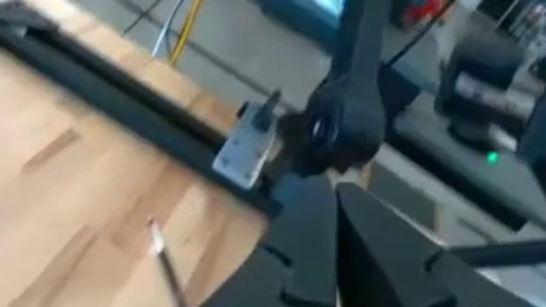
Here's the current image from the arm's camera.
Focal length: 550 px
estimated depth of the point at 518,302: 6 cm
the point at 486,193 distance to camera: 89 cm
distance camera to the point at 79,36: 67 cm
the point at 39,217 observed depth: 45 cm
3D distance between the point at 128,168 and the point at 486,193: 60 cm
viewer distance to the point at 298,133: 58 cm
farther of the point at 128,168 and the point at 9,232: The point at 128,168
